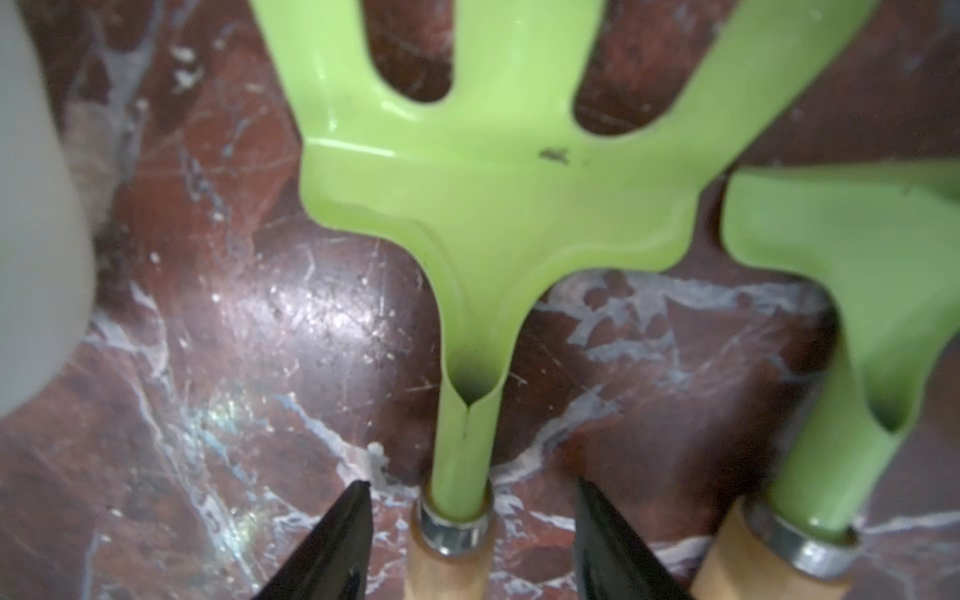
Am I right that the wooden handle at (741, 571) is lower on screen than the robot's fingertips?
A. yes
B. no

A. yes

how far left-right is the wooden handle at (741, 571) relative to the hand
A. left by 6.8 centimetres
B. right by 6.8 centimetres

B. right by 6.8 centimetres

